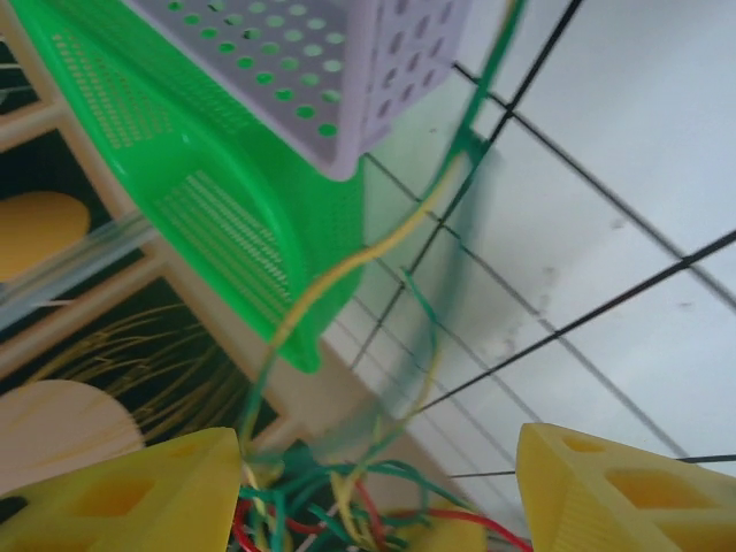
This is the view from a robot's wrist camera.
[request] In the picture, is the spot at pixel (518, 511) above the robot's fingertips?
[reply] no
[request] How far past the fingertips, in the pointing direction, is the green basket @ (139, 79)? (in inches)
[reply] about 8.2 inches
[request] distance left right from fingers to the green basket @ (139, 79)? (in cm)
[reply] left: 13.1 centimeters
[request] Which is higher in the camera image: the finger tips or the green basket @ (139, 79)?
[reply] the green basket @ (139, 79)
